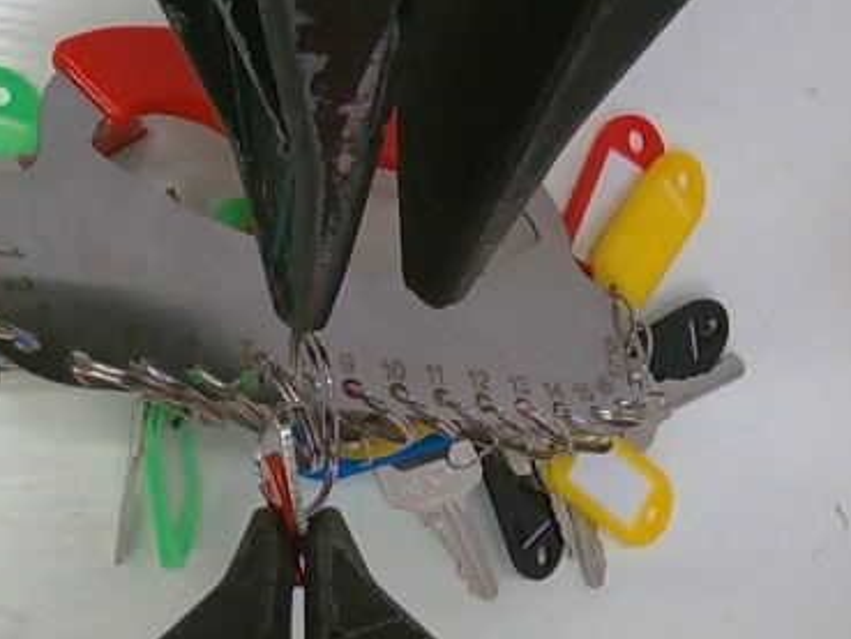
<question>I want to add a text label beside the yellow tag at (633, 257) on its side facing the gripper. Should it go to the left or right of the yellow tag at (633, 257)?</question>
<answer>left</answer>
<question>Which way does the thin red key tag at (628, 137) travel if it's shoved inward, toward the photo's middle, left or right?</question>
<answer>left</answer>
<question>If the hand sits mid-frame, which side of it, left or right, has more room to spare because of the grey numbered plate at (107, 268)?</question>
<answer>right</answer>
